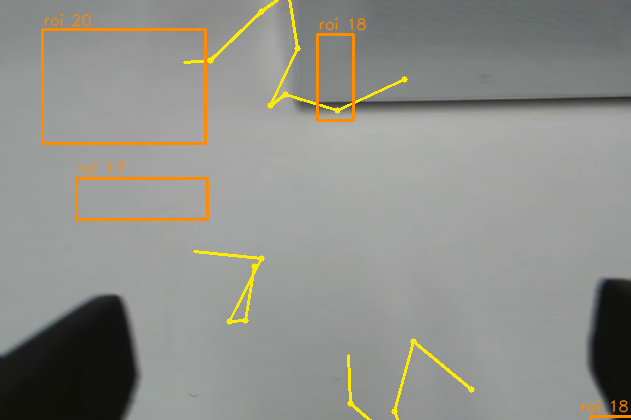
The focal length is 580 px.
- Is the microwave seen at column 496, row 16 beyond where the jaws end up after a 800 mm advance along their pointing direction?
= no
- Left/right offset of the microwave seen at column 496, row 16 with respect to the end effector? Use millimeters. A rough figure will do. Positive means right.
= +116
